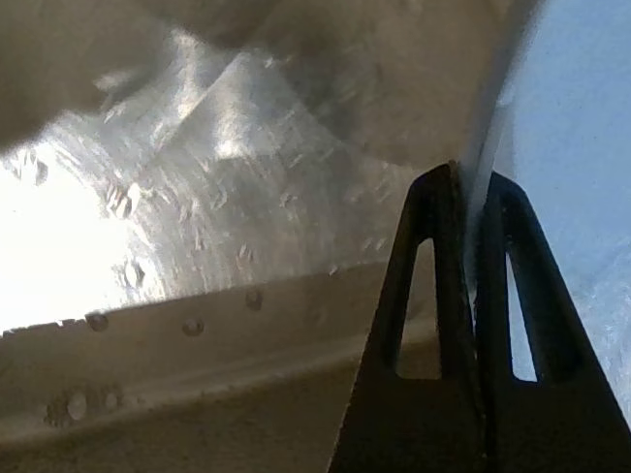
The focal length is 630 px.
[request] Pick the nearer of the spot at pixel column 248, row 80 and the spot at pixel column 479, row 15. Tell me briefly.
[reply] The spot at pixel column 248, row 80 is nearer the lens.
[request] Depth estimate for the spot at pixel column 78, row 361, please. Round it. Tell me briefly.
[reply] About 30 centimetres from the camera.
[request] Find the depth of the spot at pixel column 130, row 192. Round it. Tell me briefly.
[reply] That's 29 centimetres.
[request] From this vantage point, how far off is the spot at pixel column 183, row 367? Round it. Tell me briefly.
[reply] Looks like 32 centimetres.
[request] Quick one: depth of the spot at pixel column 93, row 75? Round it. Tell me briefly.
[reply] I'd estimate 27 centimetres.
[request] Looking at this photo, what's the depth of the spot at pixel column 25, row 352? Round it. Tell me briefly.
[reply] It's 29 centimetres away.
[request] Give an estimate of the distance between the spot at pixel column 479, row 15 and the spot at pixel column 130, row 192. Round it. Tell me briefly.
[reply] It's about 21 centimetres.
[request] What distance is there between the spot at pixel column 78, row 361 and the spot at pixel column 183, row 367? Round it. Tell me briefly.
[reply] Somewhere around 5 centimetres.
